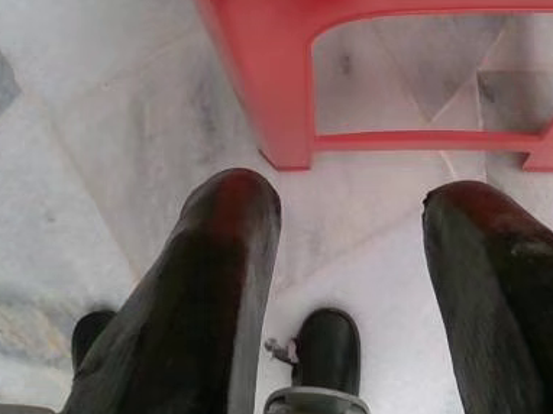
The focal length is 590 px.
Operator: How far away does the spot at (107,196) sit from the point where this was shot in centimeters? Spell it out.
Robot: Sixty-nine centimetres
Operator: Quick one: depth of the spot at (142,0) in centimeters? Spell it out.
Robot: Sixty-nine centimetres
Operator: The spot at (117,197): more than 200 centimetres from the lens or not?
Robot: No
